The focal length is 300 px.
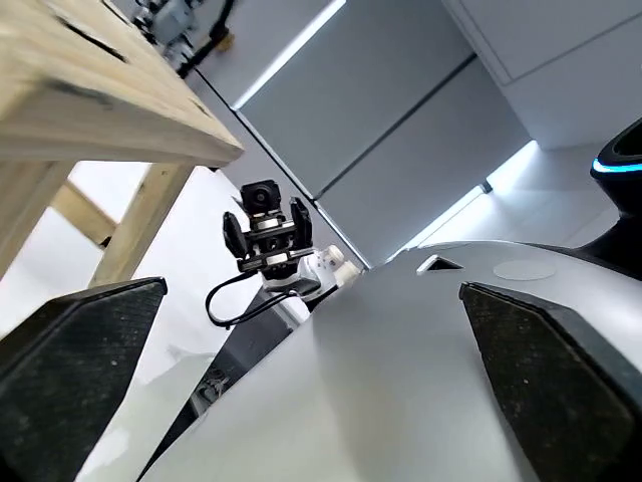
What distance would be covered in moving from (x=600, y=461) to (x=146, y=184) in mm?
271

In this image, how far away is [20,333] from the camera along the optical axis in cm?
5.5

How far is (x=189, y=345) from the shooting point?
40.0cm

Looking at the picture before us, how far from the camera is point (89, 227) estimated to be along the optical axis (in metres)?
0.384

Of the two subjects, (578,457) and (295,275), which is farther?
(295,275)

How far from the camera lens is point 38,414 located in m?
0.050

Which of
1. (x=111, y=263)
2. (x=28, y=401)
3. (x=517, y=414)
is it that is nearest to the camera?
(x=28, y=401)

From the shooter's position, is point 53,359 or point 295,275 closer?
point 53,359

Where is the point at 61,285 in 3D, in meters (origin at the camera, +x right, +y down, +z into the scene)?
(-0.262, 0.022, 0.308)

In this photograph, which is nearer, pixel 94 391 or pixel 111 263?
pixel 94 391

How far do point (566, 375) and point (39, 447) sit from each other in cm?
9.3

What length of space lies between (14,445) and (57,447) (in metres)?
0.011

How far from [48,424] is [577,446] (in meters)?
0.092

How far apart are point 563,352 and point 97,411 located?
0.097 m

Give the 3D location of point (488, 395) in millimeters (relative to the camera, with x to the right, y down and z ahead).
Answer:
(50, 40, 92)

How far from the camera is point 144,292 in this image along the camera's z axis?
87mm

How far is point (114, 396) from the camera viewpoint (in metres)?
0.074

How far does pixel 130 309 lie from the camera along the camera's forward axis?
0.080 metres

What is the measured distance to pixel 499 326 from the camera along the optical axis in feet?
0.261

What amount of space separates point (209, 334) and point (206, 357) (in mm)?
45

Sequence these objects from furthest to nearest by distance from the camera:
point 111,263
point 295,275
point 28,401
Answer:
point 295,275, point 111,263, point 28,401

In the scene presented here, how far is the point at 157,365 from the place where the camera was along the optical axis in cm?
33.8

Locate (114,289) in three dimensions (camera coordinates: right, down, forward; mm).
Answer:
(-51, 7, 76)
